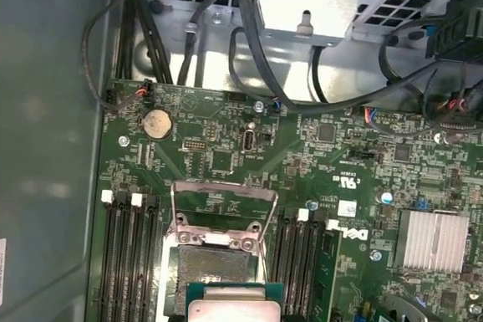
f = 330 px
In image terms, the vertical direction the finned silver heatsink must move to reach the green motherboard at [329, 166] is up.
The finned silver heatsink, as compared with the green motherboard at [329, 166], is found further to the right in the image.
